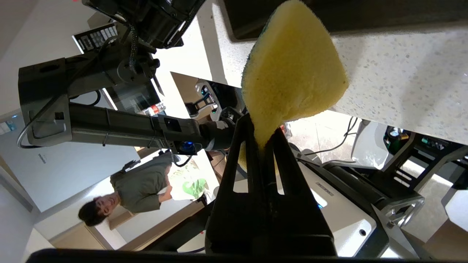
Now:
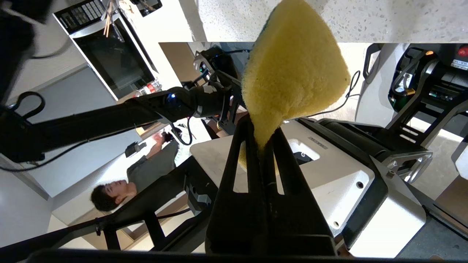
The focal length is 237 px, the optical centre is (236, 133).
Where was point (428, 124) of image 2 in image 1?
[420, 168]
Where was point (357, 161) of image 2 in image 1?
[360, 210]
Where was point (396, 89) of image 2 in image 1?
[391, 132]
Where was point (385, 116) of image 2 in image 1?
[379, 156]
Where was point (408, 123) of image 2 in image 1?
[401, 167]
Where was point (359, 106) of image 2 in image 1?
[356, 143]
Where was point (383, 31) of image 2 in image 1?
[394, 118]
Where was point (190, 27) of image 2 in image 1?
[210, 65]
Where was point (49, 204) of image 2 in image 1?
[32, 216]
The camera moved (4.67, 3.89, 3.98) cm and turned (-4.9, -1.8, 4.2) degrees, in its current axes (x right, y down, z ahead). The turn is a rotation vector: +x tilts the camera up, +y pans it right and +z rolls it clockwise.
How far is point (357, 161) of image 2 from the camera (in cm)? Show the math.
Match in image 1: (360, 210)
Lens distortion: small
Without the rotation = (360, 210) rotated by (4.9, 1.8, -4.2) degrees = (371, 180)
Shift in y = 180 - 161 = 19 px
Pixels from centre = 180 - 133 = 47 px
Depth = (focal length × move down - pixels from centre × move ahead) / shift = (237 × 3.89 - 47 × 3.98) / 19 = (921.93 - 187.06) / 19 = 734.87 / 19 = 38.7 cm
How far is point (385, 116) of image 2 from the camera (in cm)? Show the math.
Match in image 1: (379, 156)
Lens distortion: small
Without the rotation = (379, 156) rotated by (4.9, 1.8, -4.2) degrees = (390, 125)
Shift in y = 125 - 116 = 9 px, too small to triangulate
Depth ≈ 98.6 cm
